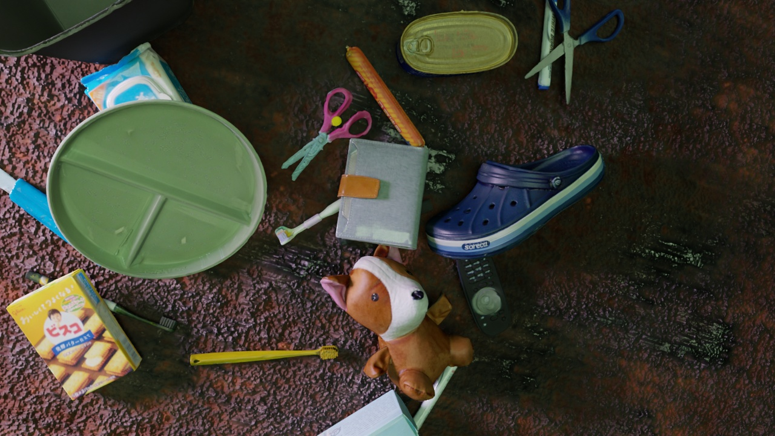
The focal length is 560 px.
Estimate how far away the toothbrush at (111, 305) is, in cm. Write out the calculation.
Edge pixels: (24, 274), (176, 327)
True span parallel to the image plane ~ 19.9 cm
Apparent span = sqrt((176 - 24)**2 + (327 - 274)**2) = 161 px
Depth = focal length * true span / apparent span = 560 * 19.9 / 161 = 69.2 cm
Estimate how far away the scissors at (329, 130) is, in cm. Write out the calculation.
Edge pixels: (291, 179), (366, 111)
True span parallel to the image plane ~ 13.0 cm
Apparent span = sqrt((366 - 291)**2 + (179 - 111)**2) = 101 px
Depth = focal length * true span / apparent span = 560 * 13.0 / 101 = 72.1 cm
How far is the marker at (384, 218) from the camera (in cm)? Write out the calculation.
Edge pixels: (337, 219), (420, 219)
True span parallel to the image plane ~ 10.9 cm
Apparent span = 420 - 337 = 83 px
Depth = focal length * true span / apparent span = 560 * 10.9 / 83 = 73.5 cm
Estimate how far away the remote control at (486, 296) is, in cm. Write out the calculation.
Edge pixels: (471, 259), (497, 334)
True span parallel to the image plane ~ 10.9 cm
Apparent span = sqrt((497 - 471)**2 + (334 - 259)**2) = 79 px
Depth = focal length * true span / apparent span = 560 * 10.9 / 79 = 77.3 cm
